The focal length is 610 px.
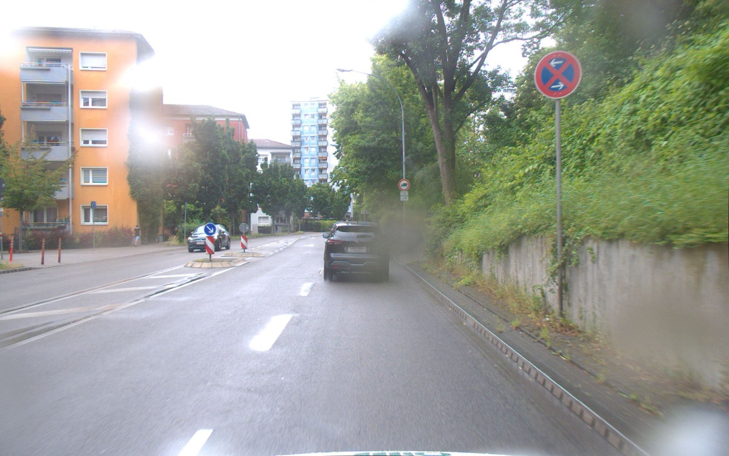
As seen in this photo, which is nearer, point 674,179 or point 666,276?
point 674,179

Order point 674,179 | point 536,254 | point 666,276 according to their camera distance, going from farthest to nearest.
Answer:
point 536,254 > point 666,276 > point 674,179

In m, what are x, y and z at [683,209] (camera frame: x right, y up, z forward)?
(2.80, 0.13, 5.50)

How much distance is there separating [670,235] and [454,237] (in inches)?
467

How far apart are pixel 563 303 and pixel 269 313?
15.9 ft

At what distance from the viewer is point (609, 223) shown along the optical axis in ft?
22.5

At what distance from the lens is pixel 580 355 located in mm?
6465

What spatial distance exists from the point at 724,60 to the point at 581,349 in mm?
3326

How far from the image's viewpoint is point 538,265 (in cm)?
952

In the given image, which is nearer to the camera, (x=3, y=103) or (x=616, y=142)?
(x=616, y=142)

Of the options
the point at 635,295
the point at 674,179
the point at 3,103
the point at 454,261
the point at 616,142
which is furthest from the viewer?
the point at 3,103

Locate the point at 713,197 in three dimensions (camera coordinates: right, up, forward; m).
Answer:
(2.66, 0.20, 4.76)

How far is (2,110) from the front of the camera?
45.6 meters

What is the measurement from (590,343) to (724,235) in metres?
2.36

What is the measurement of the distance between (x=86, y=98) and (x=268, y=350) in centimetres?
4555

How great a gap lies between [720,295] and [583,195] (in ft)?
11.1

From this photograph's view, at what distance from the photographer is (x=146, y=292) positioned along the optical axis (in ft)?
43.5

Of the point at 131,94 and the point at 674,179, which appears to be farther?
the point at 131,94

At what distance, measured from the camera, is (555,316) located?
8.40 m

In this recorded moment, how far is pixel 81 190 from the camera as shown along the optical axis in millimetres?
46353

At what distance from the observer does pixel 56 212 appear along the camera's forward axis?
1835 inches

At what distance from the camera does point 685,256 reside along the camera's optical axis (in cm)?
540

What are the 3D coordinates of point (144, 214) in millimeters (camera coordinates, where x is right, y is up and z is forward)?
(-17723, 713, 47985)
